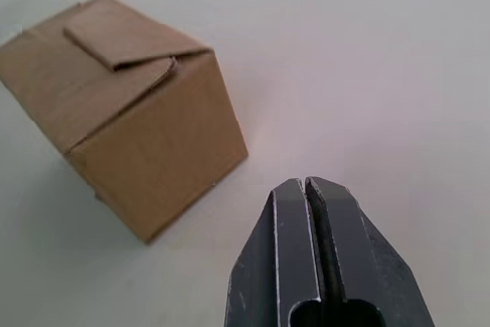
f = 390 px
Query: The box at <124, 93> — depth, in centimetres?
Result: 15.0 cm.
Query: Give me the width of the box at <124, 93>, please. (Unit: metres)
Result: 0.068 m.
